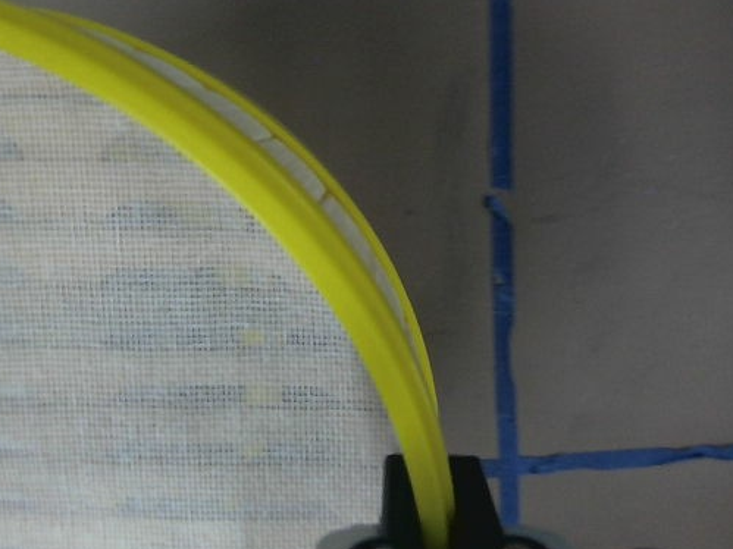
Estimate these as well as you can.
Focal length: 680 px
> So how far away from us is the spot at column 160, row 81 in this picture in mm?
111 mm.
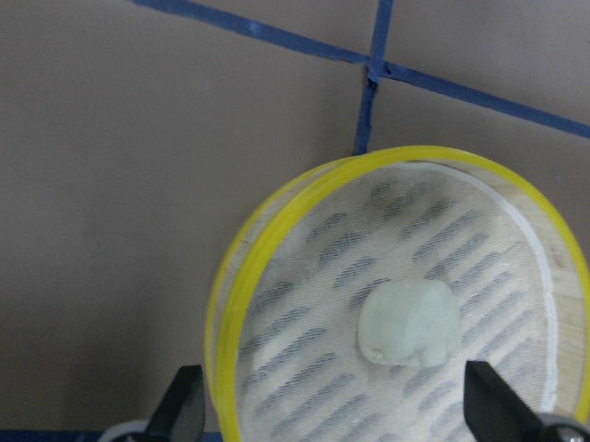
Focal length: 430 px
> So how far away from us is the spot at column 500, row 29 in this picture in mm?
297 mm.
